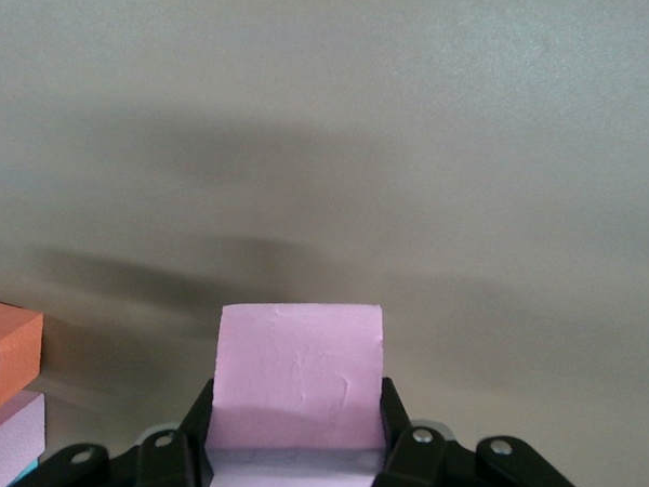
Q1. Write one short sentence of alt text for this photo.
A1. A black gripper holds a pink block above a plain grey surface, with other coloured blocks at the left edge.

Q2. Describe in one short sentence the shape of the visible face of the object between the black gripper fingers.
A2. The visible face is roughly square.

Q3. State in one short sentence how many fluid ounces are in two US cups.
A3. Two US cups contain 16 US fluid ounces.

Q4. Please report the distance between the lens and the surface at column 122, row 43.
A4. About 10 inches

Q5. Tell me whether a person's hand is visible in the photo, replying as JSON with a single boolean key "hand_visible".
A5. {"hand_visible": false}

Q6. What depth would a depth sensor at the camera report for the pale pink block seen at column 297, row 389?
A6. About 5 inches

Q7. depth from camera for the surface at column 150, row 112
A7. About 11 inches

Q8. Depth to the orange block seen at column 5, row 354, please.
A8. About 12 inches

